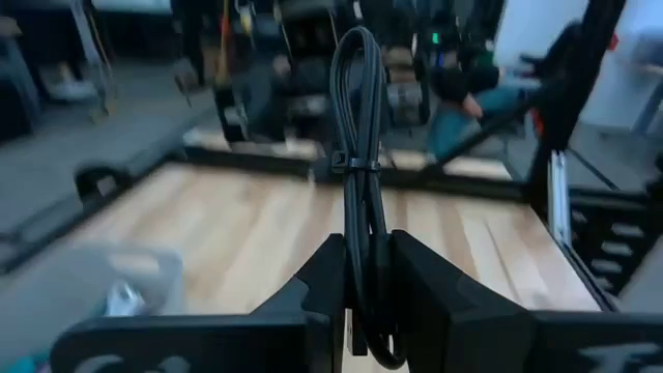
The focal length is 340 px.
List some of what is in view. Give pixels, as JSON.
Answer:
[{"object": "black USB-C cable", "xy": [356, 114]}]

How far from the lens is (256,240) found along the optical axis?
496 mm

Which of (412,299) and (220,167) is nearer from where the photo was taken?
(412,299)

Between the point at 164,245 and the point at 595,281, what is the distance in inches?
23.77

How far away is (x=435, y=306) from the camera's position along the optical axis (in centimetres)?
6.2

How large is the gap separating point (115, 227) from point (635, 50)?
456.9 cm

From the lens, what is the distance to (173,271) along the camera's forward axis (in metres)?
0.331

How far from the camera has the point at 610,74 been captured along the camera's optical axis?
135.97 inches

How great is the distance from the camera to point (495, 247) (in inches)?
20.23

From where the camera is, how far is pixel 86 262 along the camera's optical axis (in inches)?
13.65

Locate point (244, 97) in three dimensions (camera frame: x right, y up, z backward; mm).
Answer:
(-77, 79, -287)

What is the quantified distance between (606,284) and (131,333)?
0.862m

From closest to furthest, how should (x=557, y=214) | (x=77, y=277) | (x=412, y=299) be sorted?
(x=412, y=299) → (x=77, y=277) → (x=557, y=214)

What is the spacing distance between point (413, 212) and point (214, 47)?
4.427 m

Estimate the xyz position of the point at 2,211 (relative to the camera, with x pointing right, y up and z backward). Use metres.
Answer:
(-1.869, -0.124, -1.870)

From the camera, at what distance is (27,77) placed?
3029mm

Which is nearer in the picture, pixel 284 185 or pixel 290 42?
pixel 290 42

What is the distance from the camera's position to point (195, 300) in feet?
1.289
